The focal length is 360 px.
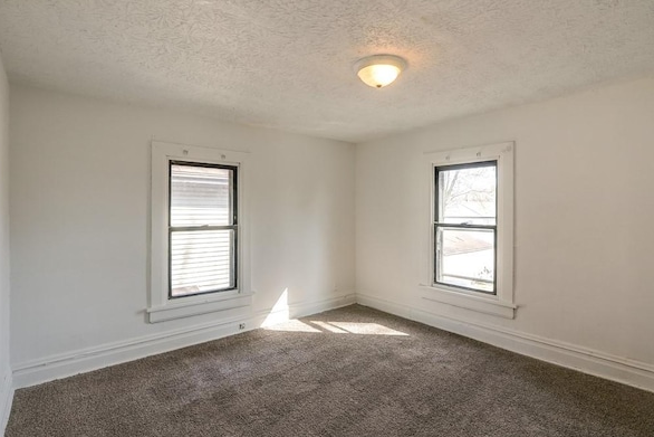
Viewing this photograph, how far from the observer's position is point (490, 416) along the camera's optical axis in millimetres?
2326

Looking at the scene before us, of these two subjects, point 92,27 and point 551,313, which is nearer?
point 92,27

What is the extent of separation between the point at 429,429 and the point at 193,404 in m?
1.58

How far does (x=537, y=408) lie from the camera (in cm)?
241

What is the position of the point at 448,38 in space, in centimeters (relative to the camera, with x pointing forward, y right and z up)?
(204, 69, 102)

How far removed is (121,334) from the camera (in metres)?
3.14

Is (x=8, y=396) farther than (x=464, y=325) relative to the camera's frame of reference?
No

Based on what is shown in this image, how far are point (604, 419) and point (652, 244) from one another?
1294 mm

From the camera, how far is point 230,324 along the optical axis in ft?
12.5

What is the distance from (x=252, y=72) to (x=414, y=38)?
1126 millimetres

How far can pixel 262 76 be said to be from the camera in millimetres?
2597

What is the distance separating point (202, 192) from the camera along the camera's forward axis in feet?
12.1

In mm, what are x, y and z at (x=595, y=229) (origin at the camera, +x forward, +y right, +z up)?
(2886, 2157, -90)

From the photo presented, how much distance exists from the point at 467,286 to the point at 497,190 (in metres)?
1.06

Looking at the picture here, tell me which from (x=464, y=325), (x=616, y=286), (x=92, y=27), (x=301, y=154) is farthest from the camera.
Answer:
(x=301, y=154)

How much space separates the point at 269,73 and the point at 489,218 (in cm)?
254

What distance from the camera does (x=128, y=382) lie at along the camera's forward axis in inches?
109

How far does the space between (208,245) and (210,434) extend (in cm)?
194

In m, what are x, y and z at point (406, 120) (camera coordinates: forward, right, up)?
(3.80, 0.84, 1.04)

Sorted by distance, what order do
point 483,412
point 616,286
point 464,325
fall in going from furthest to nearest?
point 464,325
point 616,286
point 483,412

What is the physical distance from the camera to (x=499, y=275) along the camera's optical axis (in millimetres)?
3481

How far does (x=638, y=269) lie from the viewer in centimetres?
268
